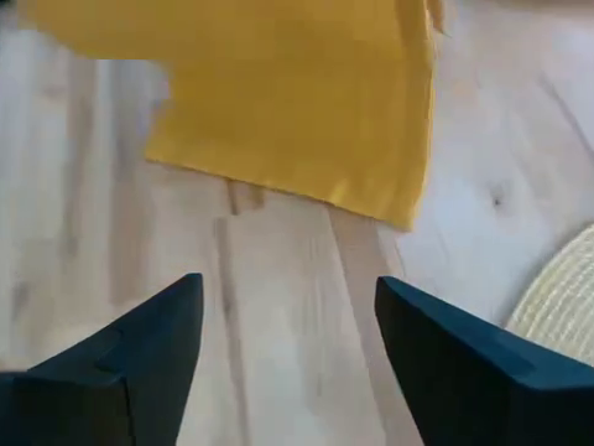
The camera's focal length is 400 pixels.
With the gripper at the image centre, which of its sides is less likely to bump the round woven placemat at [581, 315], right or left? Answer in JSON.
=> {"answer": "left"}
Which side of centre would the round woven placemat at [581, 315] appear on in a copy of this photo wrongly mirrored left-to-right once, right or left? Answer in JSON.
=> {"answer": "left"}
